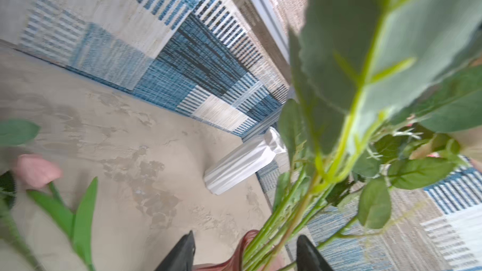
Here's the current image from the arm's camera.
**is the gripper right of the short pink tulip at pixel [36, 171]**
Yes.

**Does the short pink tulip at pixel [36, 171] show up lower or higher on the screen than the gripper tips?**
Higher.

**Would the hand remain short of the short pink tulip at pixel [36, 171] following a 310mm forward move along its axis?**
No.

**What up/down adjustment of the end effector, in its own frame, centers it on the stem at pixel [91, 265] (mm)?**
Down by 167mm.

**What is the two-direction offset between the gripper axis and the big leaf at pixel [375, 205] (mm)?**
Right by 129mm; down by 45mm.

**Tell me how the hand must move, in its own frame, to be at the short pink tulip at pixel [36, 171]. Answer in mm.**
Left by 275mm; down by 47mm; forward by 130mm.

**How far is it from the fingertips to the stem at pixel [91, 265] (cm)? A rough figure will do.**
About 29cm.

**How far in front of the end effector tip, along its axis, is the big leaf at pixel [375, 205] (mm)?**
About 72mm.

